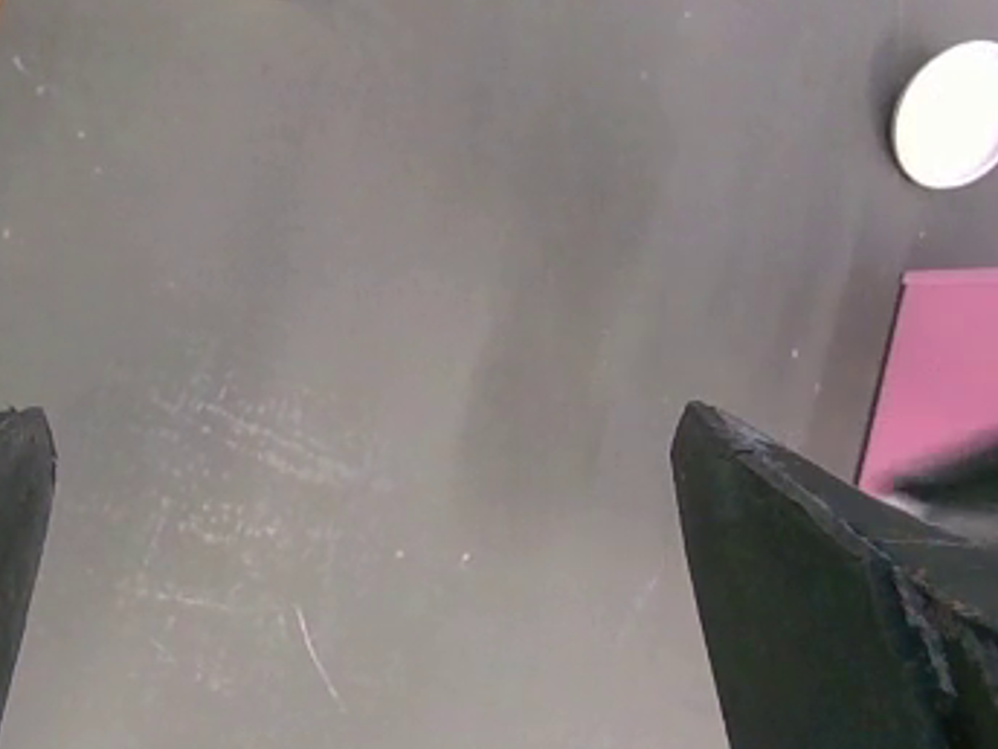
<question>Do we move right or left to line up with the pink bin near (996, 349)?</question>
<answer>Right</answer>
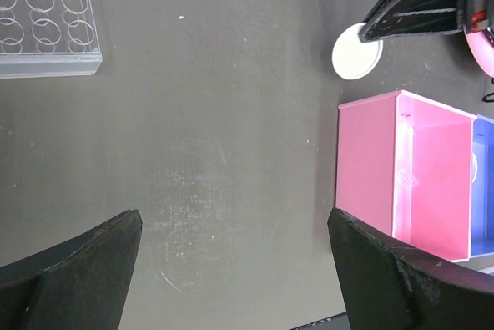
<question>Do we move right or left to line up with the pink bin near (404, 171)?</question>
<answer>Right</answer>
